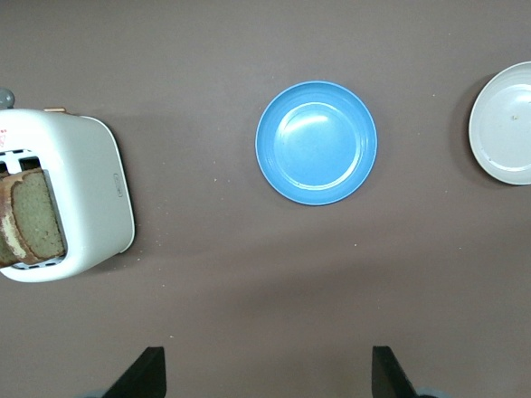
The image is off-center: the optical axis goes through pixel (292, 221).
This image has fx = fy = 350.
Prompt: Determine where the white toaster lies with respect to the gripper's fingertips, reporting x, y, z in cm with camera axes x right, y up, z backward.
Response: (-27.7, 15.7, -29.7)

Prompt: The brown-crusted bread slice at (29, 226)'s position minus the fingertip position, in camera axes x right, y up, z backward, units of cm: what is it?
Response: (-29.1, 5.6, -23.4)

